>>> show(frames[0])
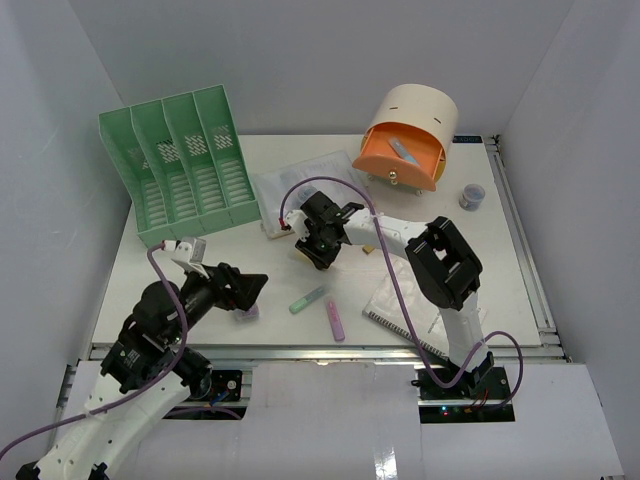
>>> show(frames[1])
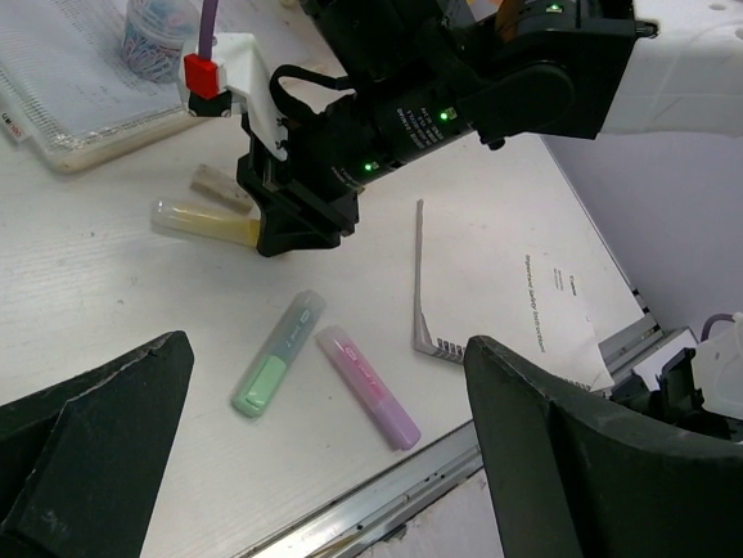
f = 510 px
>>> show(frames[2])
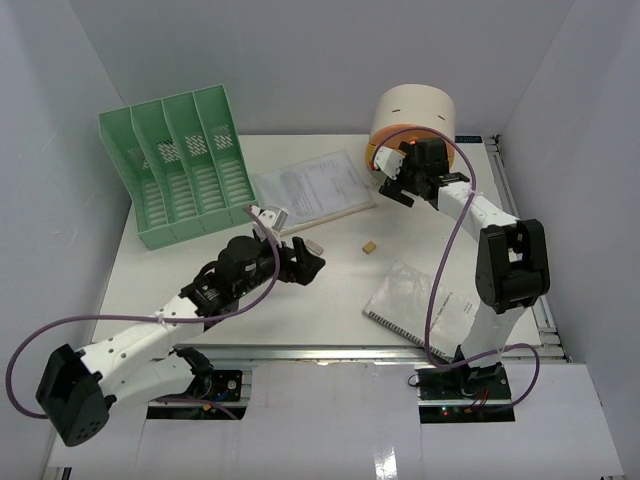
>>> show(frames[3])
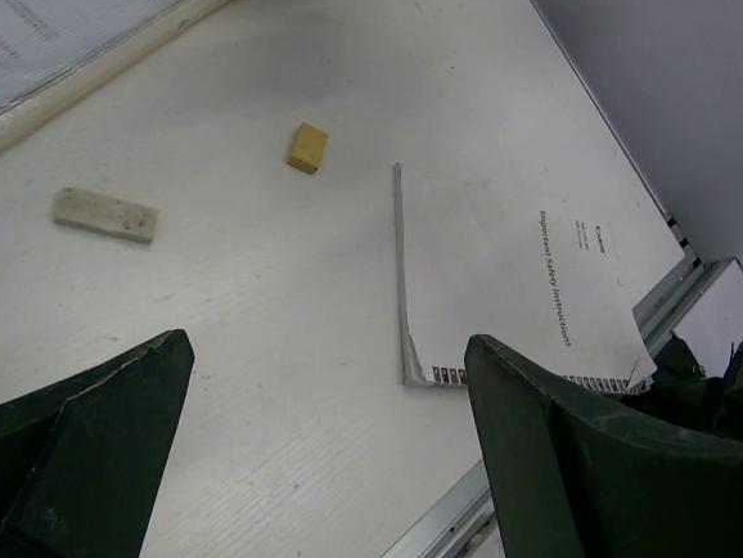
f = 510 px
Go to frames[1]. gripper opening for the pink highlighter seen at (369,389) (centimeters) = 2.6
